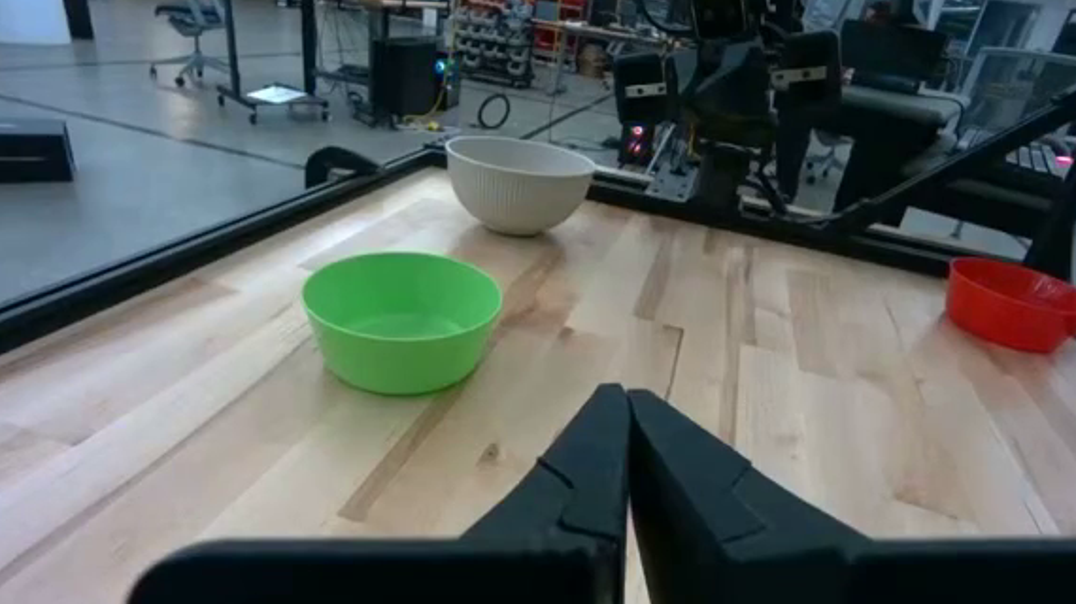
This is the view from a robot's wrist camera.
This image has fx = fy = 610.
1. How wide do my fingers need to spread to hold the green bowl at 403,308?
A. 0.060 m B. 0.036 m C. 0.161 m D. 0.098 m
D.
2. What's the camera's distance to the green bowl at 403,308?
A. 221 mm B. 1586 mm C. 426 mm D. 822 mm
C.
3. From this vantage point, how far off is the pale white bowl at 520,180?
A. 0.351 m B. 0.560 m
B.
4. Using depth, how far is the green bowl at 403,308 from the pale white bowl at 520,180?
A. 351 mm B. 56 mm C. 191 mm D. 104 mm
C.
